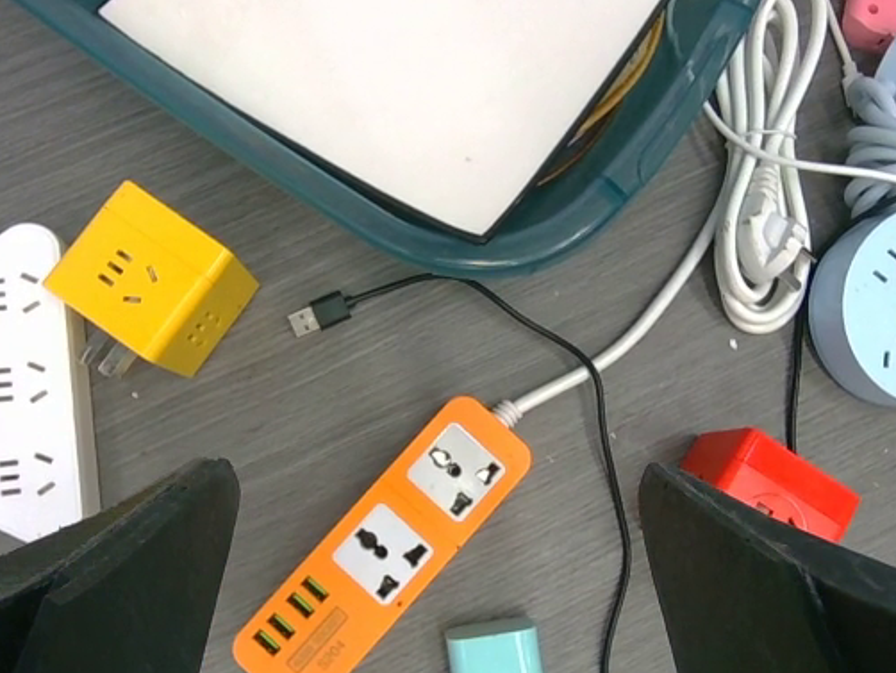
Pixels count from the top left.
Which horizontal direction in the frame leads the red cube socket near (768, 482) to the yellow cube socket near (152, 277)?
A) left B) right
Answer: A) left
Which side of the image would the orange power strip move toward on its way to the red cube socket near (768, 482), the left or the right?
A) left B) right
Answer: B) right
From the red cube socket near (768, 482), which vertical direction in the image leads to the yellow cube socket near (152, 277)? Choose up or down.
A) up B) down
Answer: A) up
